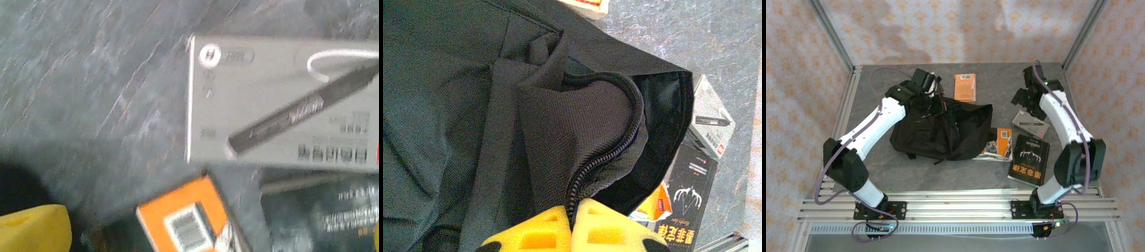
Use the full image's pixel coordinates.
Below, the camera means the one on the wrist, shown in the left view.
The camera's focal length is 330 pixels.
Q: Left or right of the gripper: the grey pen box at (303, 103)?
A: right
Q: Along the approach vector, what's the offset from the TCP to the grey pen box at (303, 103), in centimeters? Just the number.
A: 12.0
